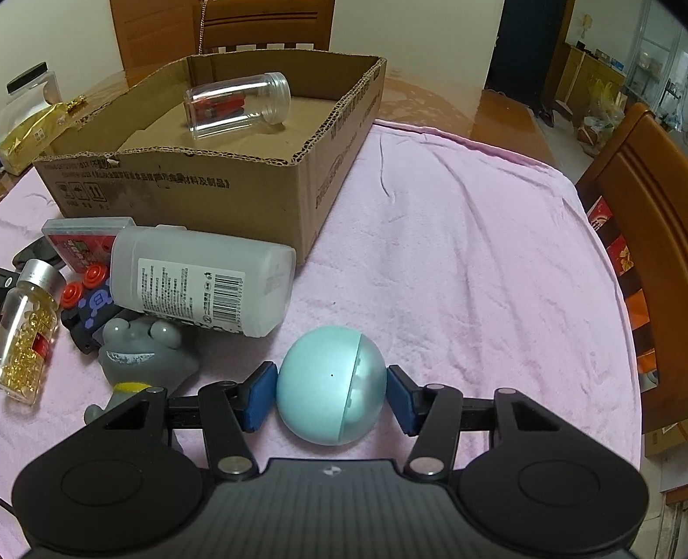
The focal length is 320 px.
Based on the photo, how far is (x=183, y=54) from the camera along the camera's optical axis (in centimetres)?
150.0

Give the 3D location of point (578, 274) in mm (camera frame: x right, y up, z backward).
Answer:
(188, 7, -211)

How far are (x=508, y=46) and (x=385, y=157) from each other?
357.4 centimetres

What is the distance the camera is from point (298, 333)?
0.175 metres

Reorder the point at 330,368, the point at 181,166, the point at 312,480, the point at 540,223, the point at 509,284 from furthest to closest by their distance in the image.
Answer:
the point at 540,223 → the point at 509,284 → the point at 181,166 → the point at 330,368 → the point at 312,480

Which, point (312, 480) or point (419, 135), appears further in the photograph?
point (419, 135)

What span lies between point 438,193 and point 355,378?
0.187 metres

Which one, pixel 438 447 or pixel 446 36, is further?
pixel 446 36

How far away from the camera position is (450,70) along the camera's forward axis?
160.3 centimetres

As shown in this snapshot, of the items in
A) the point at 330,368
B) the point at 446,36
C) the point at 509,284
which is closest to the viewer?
the point at 330,368

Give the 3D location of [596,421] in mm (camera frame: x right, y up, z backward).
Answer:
(160, -85, -142)

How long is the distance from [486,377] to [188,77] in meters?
0.451

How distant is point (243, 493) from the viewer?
4.6 cm

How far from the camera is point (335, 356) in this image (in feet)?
0.408

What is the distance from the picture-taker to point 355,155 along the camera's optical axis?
0.268 metres

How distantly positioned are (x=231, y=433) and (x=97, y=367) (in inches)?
5.89

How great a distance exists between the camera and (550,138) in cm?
218.7

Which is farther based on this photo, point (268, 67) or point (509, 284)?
point (268, 67)

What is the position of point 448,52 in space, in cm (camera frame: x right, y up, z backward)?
(62.4, 135.3, -150.8)

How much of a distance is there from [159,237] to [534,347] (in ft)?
0.700

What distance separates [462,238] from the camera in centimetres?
22.4

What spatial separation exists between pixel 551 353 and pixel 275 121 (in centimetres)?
29.8

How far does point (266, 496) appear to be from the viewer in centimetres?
4.6
